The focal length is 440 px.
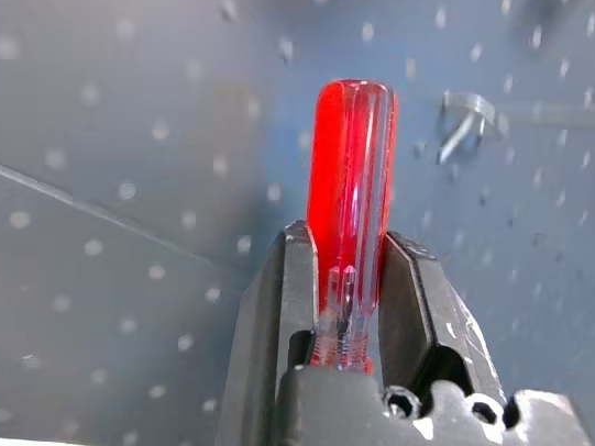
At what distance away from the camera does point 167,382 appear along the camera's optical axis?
0.18 metres

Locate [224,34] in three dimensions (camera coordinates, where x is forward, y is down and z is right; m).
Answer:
(0.150, -0.065, -0.025)

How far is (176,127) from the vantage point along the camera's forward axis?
15.6cm

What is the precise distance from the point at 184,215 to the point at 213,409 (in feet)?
0.29

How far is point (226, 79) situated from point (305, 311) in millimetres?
103

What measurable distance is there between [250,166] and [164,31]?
54mm

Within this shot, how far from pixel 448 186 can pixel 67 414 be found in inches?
7.28

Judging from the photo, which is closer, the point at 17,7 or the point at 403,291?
the point at 403,291

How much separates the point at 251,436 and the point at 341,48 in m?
0.14

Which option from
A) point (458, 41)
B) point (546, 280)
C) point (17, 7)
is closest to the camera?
point (17, 7)

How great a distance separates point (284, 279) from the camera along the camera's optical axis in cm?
8.9

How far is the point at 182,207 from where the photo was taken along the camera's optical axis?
0.17m

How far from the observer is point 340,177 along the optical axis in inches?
4.50

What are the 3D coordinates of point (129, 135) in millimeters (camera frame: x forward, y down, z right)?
(152, -30, -58)

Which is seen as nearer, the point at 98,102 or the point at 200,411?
the point at 98,102

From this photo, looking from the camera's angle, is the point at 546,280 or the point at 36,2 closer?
the point at 36,2

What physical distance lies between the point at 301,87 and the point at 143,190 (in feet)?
0.23

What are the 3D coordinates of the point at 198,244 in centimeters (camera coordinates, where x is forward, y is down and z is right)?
(17.0, 0.8, -3.8)

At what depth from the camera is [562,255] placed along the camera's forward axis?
235 mm

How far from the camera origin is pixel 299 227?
0.373 ft

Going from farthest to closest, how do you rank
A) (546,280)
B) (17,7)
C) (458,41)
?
1. (546,280)
2. (458,41)
3. (17,7)

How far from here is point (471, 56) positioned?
18.2 cm

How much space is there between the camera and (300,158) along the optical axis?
17.2cm
